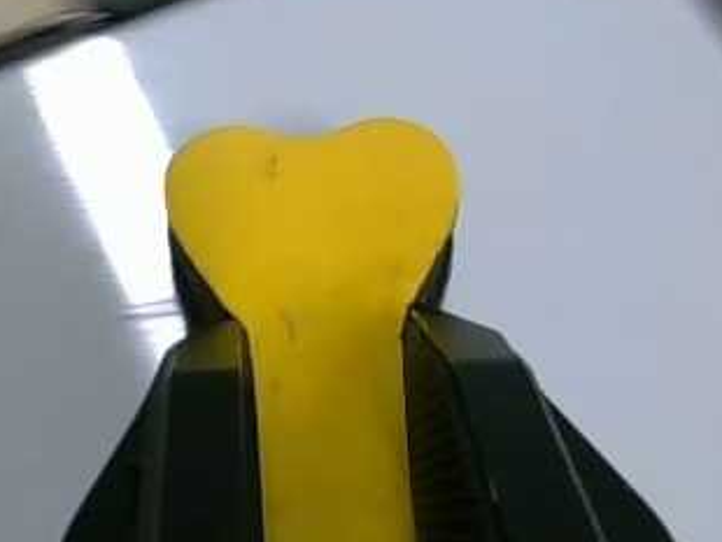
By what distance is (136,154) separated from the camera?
13.0cm

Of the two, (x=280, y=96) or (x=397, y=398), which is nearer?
(x=397, y=398)

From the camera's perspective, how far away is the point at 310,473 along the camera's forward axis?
0.310ft

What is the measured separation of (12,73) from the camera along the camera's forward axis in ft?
0.422

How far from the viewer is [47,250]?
4.85 inches

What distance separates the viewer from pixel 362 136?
110mm

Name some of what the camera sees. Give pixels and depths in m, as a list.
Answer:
- yellow eraser (317, 408): 0.097 m

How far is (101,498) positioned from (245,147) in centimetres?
5.0

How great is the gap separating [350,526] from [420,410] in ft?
0.047

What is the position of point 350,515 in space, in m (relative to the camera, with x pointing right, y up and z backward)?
(-0.001, -0.025, -0.094)

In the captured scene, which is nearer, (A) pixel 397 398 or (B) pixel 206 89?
(A) pixel 397 398

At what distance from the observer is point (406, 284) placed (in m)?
0.104

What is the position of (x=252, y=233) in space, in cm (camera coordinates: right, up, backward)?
(-1.2, 0.4, -10.4)

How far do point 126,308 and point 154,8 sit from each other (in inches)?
1.84

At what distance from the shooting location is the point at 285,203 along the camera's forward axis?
0.105 m

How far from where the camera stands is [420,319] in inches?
3.82

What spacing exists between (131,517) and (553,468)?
0.106 ft
